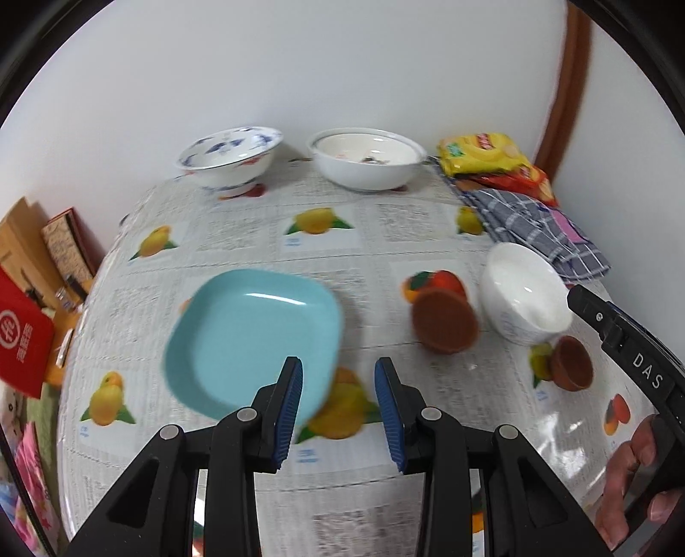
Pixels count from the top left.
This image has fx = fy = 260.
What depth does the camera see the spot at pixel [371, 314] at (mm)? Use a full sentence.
The camera is separated from the spot at pixel [371, 314] by 263 millimetres.
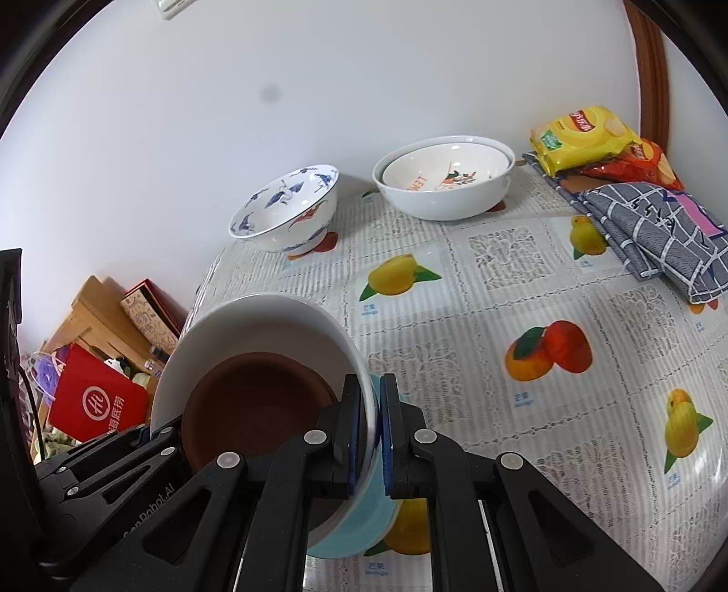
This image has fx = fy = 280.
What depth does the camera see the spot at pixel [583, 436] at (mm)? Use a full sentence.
The camera is separated from the spot at pixel [583, 436] by 149 millimetres.
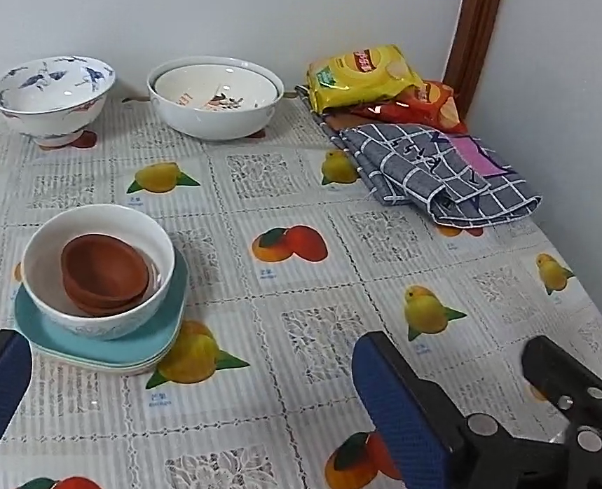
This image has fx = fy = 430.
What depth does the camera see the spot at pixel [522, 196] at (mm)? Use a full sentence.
The camera is separated from the spot at pixel [522, 196] by 564 millimetres.
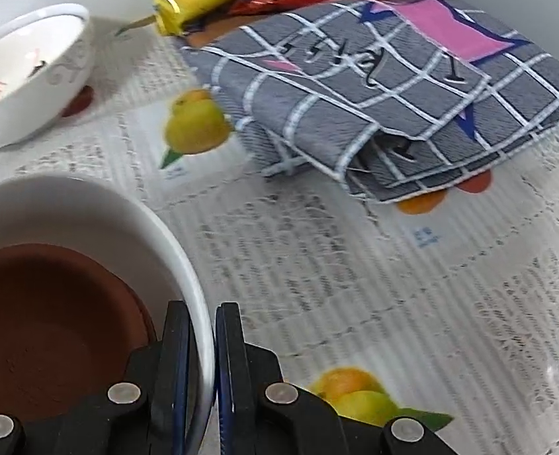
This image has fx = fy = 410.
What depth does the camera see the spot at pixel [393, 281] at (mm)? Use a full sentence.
The camera is separated from the spot at pixel [393, 281] by 221 millimetres.
